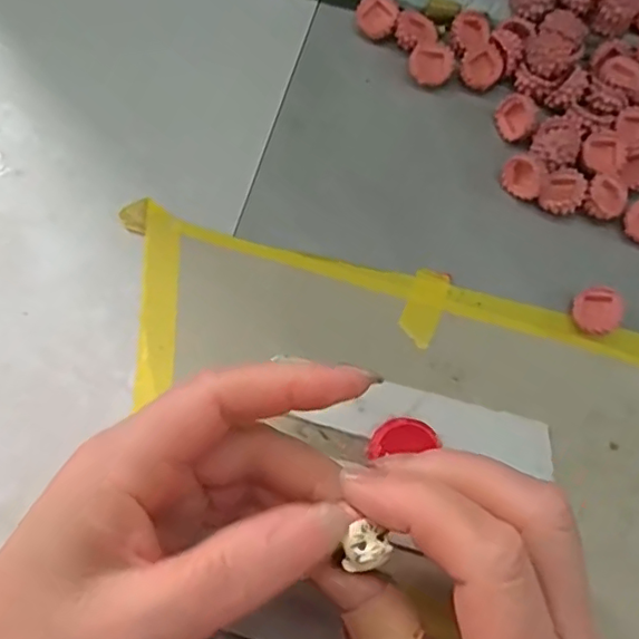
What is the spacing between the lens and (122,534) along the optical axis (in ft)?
0.55

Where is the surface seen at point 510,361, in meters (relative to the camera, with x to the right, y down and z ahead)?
(0.077, 0.017, 0.255)

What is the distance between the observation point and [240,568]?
16.0 cm

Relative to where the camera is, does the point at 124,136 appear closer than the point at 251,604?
No

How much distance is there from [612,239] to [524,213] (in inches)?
1.55

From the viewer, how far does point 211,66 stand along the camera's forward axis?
0.977ft

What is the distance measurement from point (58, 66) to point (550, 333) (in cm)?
25.4

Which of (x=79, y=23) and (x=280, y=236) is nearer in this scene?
(x=280, y=236)

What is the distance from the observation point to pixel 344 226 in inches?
10.80

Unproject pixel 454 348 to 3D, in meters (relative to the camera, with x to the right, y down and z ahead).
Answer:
(0.055, 0.012, 0.257)

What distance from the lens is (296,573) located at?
0.531ft

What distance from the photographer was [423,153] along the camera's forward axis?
0.29 m

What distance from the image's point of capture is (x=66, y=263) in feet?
0.86

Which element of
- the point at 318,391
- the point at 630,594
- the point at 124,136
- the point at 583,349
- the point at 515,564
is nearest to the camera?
the point at 515,564

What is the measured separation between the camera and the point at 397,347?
0.842 ft

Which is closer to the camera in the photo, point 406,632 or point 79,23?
point 406,632

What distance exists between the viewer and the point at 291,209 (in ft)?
0.91

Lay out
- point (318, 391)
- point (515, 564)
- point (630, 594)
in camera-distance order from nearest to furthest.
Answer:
point (515, 564) < point (318, 391) < point (630, 594)

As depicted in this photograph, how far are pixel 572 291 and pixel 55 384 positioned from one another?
216mm

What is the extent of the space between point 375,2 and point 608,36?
0.11 metres

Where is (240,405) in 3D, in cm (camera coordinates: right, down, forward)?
(-2.2, 2.4, 17.6)

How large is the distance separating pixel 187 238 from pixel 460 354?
12.4 cm

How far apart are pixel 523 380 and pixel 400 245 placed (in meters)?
0.08
